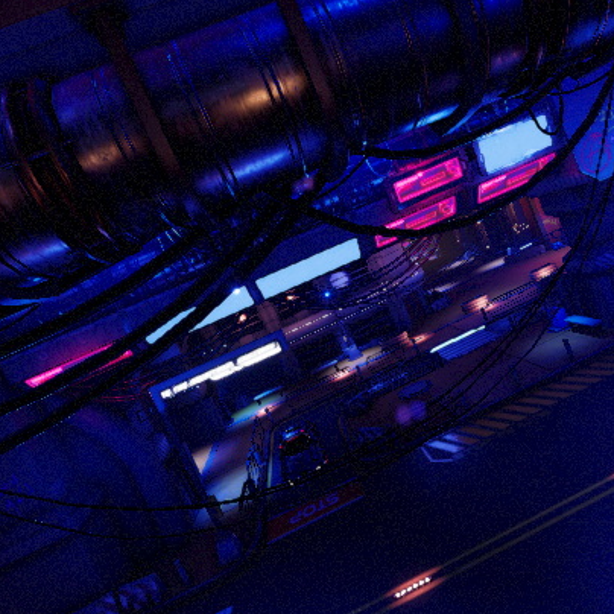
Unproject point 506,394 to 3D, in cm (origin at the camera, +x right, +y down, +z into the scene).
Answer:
(925, 397, 2179)

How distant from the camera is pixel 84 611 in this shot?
19.0 meters

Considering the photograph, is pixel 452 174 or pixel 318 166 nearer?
pixel 318 166

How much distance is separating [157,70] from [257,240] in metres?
15.5

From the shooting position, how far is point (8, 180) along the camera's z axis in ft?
14.5

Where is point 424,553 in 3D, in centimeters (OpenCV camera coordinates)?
(364, 743, 1485)

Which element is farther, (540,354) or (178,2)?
(540,354)

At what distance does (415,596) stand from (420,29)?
13986 mm

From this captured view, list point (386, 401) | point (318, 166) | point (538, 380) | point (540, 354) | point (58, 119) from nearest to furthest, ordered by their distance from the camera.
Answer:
point (58, 119), point (318, 166), point (538, 380), point (540, 354), point (386, 401)

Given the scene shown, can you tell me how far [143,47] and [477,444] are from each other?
60.6ft

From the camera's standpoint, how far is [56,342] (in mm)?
19853

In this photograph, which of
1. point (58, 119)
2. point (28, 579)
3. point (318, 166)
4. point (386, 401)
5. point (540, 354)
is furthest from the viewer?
point (386, 401)

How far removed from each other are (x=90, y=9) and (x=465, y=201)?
1883cm

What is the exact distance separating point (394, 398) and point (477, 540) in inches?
529

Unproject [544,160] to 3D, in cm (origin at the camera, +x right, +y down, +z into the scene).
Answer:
(1060, -652, 2038)

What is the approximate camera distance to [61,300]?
19.9 m

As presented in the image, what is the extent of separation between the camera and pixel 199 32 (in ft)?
15.1

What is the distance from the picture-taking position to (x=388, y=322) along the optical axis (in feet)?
136

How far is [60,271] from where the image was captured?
17.2 feet

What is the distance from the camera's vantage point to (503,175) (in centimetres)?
2025

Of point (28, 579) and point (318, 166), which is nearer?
point (318, 166)

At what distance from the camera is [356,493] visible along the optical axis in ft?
66.0

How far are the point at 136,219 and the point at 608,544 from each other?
13523 millimetres
